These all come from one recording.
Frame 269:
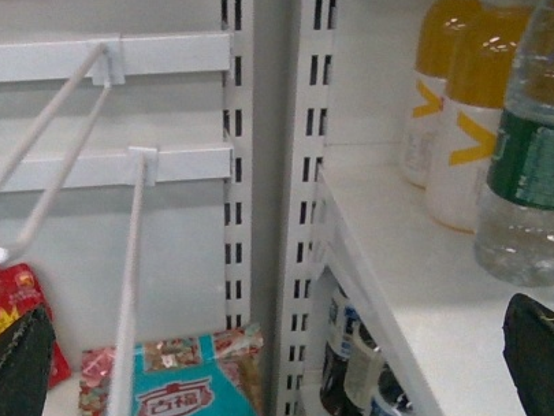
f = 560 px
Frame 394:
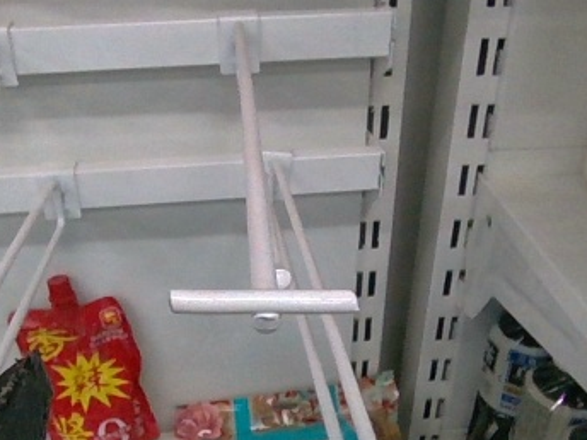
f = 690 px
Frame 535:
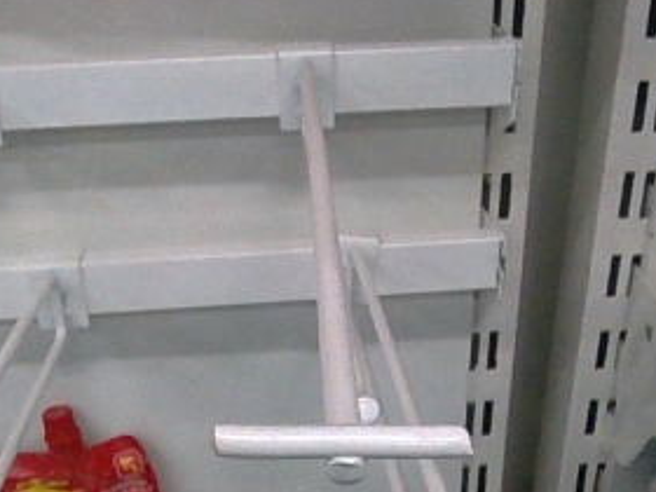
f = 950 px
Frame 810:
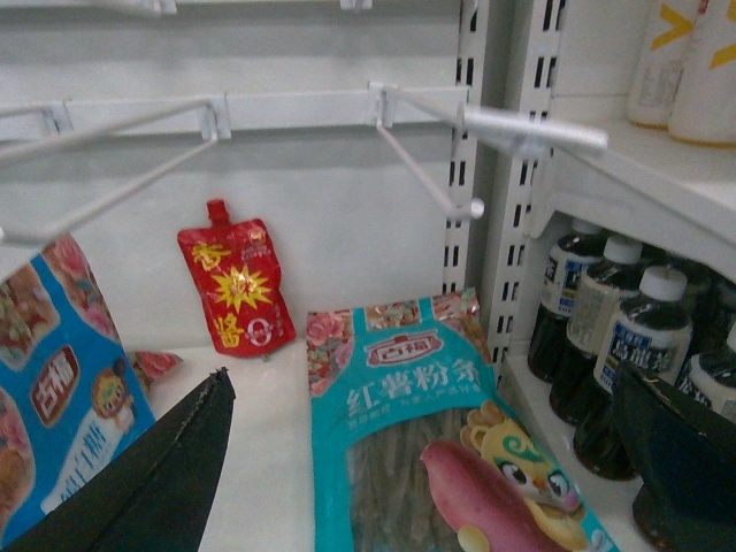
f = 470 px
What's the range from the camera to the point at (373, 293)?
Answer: 0.543 metres.
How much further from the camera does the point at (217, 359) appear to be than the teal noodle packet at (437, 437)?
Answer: 0.161 metres.
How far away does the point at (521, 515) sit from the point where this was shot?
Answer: 0.310 metres.
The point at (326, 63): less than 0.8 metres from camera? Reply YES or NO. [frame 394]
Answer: YES.
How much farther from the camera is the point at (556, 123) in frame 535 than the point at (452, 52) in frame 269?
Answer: 0.102 metres.
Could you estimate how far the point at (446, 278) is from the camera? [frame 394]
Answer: 0.600 metres.
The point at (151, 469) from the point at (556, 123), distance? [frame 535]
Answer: 0.306 metres.
